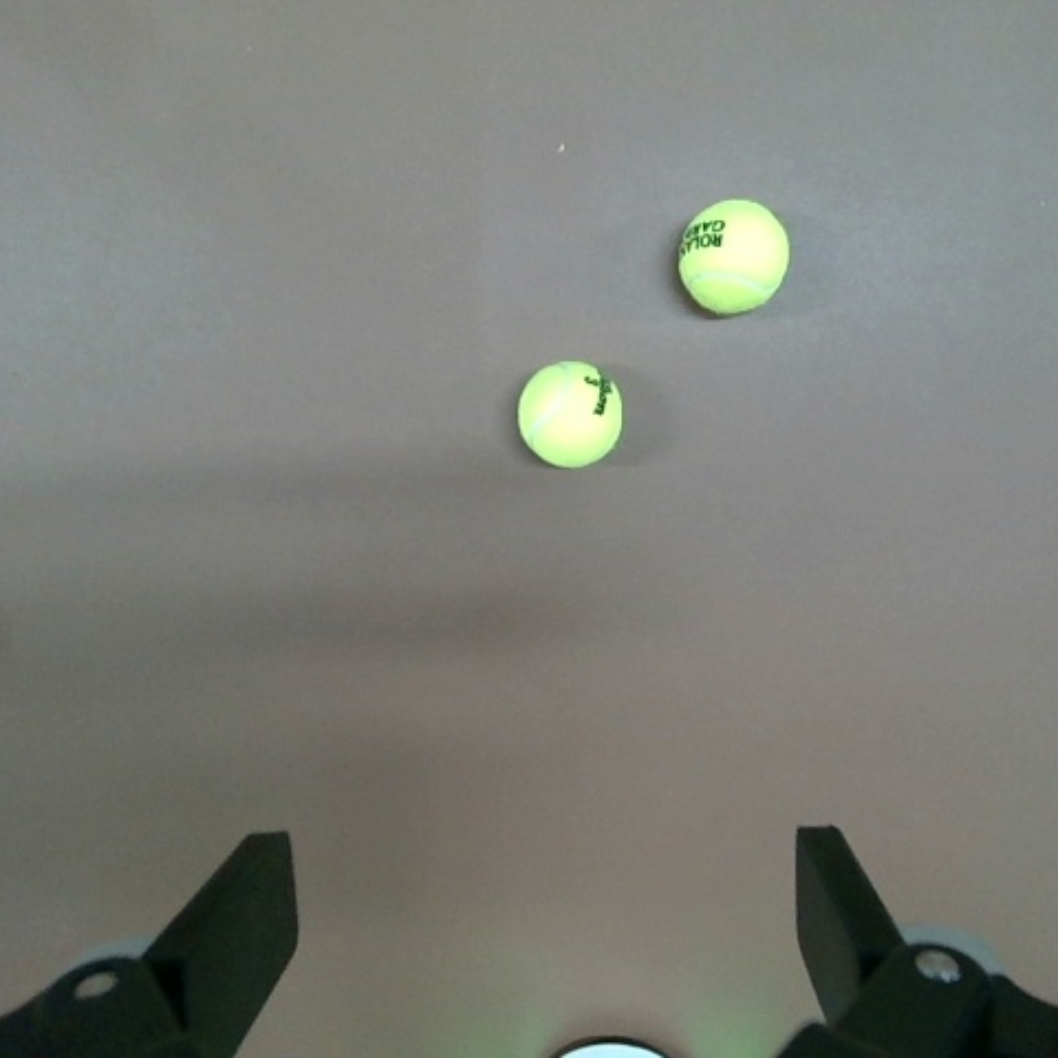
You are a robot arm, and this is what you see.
how wide the yellow-green tennis ball seen at (737, 241) is? A rough figure will do.
6 cm
From where this photo was taken, how far away is the yellow-green tennis ball seen at (737, 241)? A rough figure will do.
50 cm
